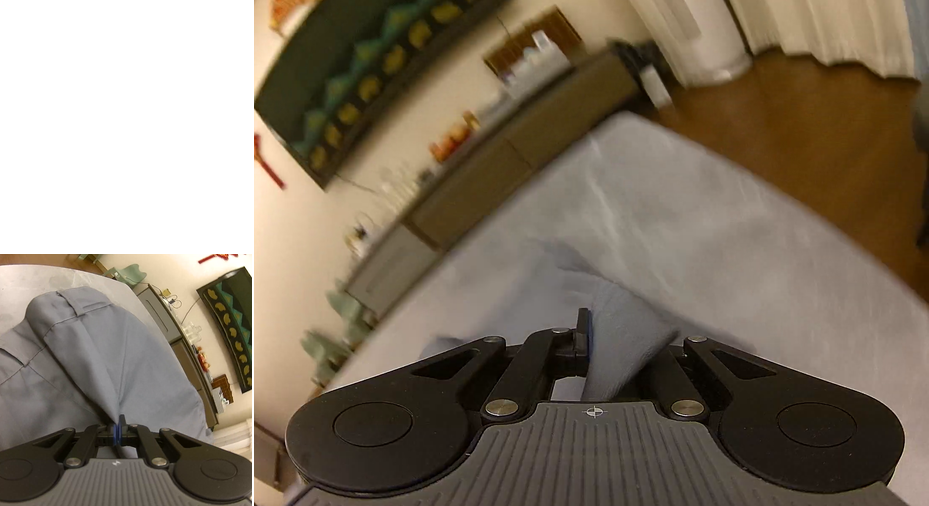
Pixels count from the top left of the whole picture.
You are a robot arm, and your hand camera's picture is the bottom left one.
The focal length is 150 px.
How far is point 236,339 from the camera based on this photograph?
4.056 ft

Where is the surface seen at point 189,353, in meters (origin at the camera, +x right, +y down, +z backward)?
(0.657, -0.272, -1.382)

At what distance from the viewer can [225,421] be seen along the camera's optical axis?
1.808 metres

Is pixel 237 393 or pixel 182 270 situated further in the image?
pixel 237 393

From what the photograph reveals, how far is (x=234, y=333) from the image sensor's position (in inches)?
48.04

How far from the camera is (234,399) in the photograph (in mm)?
1614

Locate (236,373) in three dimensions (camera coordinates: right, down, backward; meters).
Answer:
(1.384, -0.099, -1.408)

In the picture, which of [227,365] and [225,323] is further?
[227,365]

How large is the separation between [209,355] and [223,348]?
20.3cm

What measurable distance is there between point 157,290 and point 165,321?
0.444 meters

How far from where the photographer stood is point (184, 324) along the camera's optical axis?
1.503 m

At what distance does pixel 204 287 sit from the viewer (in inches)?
45.86

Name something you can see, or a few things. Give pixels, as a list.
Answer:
- grey trousers [80, 355]

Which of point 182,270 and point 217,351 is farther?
point 217,351

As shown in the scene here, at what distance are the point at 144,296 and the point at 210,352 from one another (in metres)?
1.011

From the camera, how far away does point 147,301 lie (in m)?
1.336

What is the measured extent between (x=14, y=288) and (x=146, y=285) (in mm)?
1700

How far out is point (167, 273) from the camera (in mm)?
1317
